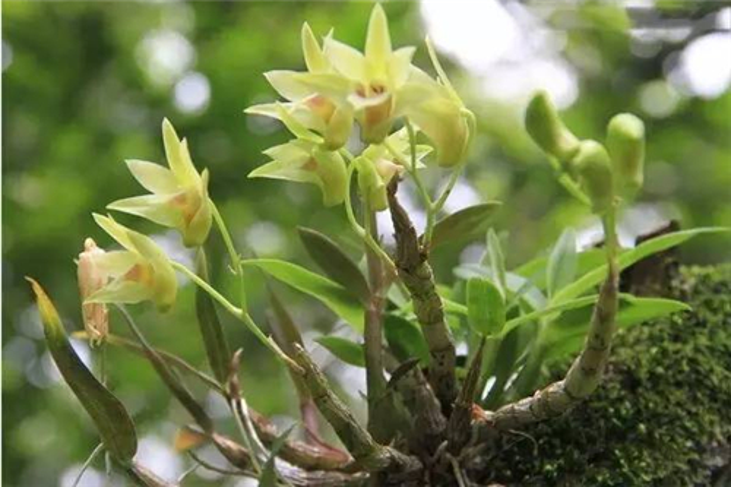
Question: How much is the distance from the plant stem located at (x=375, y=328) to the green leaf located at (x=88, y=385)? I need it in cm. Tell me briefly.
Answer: Best guess: 9.6 cm.

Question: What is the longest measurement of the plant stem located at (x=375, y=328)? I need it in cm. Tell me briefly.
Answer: Estimated 7.0 cm.

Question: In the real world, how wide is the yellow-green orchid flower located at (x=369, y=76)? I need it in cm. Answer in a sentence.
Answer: I'd estimate 3.3 cm.

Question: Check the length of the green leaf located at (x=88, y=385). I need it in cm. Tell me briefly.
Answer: 5.6 cm.

